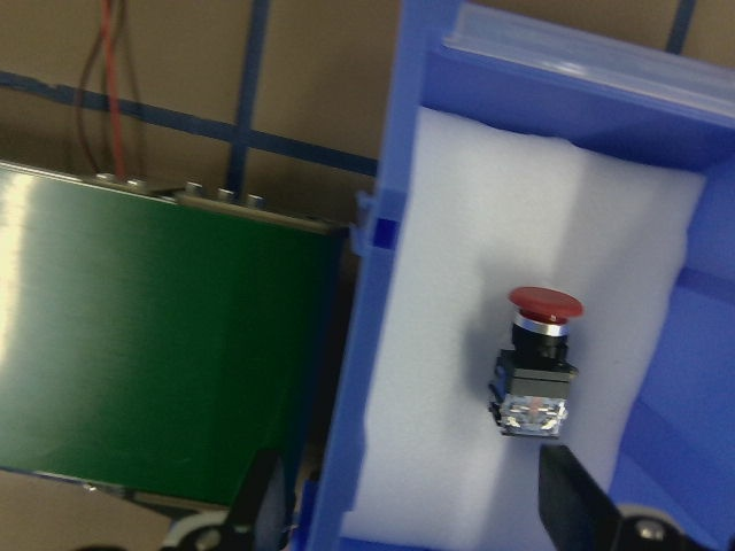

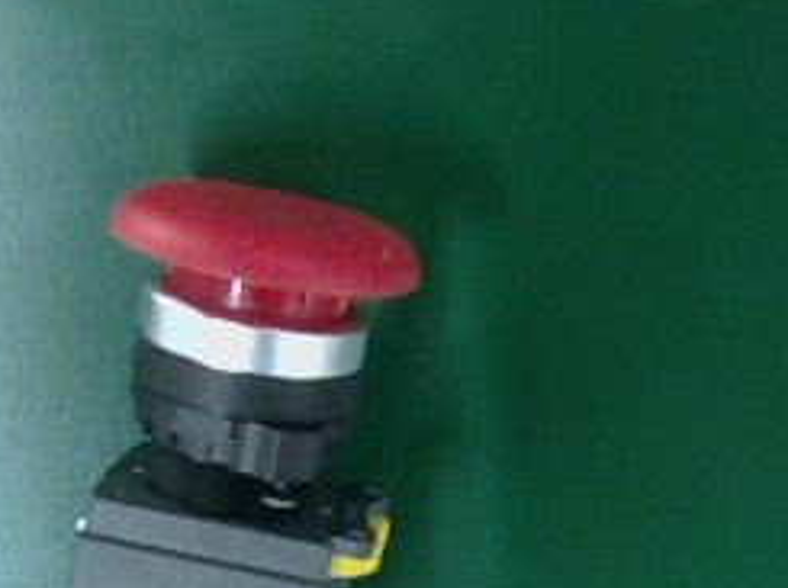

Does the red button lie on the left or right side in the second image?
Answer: left
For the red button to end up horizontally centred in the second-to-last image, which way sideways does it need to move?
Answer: left
